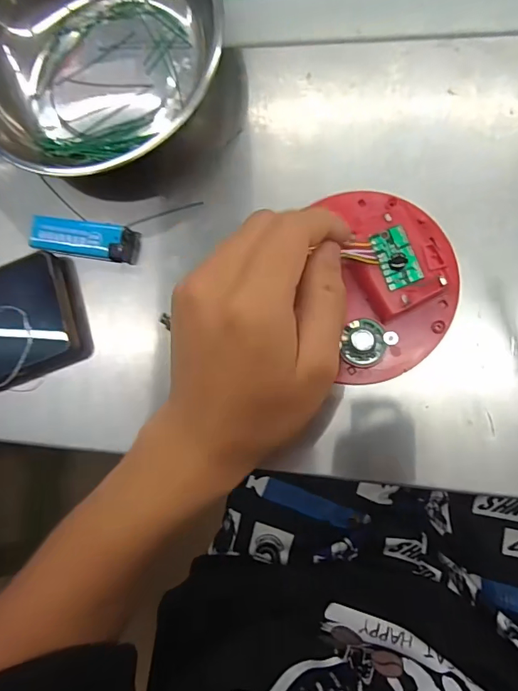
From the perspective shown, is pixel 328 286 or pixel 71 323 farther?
pixel 71 323

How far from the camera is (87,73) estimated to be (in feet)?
1.13

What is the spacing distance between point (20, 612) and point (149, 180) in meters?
0.30

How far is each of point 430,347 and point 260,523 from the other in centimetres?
22.5

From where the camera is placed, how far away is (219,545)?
1.365 feet

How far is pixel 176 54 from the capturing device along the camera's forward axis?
1.087ft

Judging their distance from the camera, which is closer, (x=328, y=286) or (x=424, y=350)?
(x=328, y=286)

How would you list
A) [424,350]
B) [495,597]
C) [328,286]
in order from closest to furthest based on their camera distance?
[328,286], [424,350], [495,597]

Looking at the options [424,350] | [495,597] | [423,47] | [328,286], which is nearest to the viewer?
[328,286]

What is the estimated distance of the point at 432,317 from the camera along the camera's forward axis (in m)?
0.27

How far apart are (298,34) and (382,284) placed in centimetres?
18.7

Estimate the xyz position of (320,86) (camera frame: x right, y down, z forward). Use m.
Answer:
(0.044, -0.181, 0.309)

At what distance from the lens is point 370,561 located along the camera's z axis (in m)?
0.35

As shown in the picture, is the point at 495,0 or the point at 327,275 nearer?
the point at 327,275

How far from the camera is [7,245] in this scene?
0.41m

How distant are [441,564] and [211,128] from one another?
40.2 cm

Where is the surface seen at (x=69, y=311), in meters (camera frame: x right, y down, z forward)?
(-0.132, -0.023, 0.318)

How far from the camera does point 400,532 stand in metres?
0.38

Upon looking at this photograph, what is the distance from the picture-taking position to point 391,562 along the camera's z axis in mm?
350

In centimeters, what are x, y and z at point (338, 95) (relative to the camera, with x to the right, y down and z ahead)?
(5.6, -17.1, 30.3)

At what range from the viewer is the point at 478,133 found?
0.28 meters

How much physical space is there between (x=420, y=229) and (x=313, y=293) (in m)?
0.10

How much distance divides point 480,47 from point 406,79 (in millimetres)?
51
